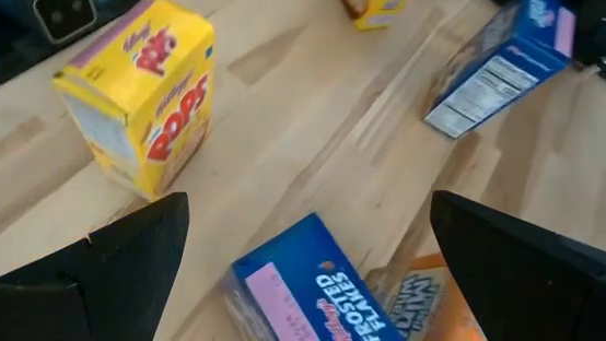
Question: Looking at the image, how far left or right of the fingertips is the blue cereal box at pixel [517, 51] (m)?
Answer: My estimate is 0.161 m right.

Question: Looking at the image, how far left or right of the fingertips is the orange box at pixel [430, 313] (m)?
Answer: My estimate is 0.061 m right.

Question: Looking at the image, how far left or right of the fingertips is the yellow box at pixel [133, 84] (m)?
Answer: My estimate is 0.075 m left.

Question: How much farther forward along the approach axis is the blue cereal box at pixel [517, 51] than the fingertips (m)?
Answer: Looks like 0.165 m.

Question: Checking: how far is the yellow box at pixel [133, 84] from my camera right now (m)?
Answer: Its depth is about 0.155 m.

Question: Robot, how far up or down in your own frame do you need to shift to line up with the orange box at pixel [430, 313] (m)?
Answer: Offset is 0.078 m down.

